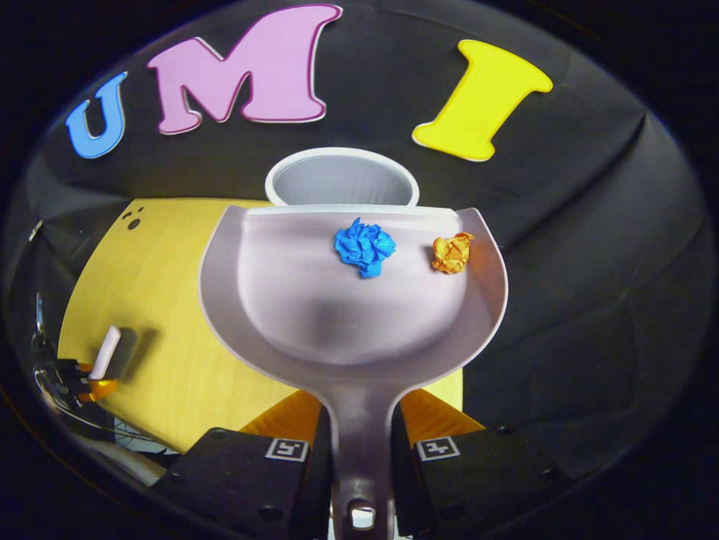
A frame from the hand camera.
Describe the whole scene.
A gripper holds a pale dustpan carrying crumpled blue and orange pieces over a yellow wooden surface. A pale round container sits just beyond it, and large colorful letters hang on a black backdrop. Another gripper holding a pale object is visible at the left.
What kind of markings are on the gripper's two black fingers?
Black-and-white square tags
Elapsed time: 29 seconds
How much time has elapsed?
29 seconds
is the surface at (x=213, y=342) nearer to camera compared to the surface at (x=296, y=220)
no
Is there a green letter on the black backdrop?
No, there is no green letter on the backdrop.
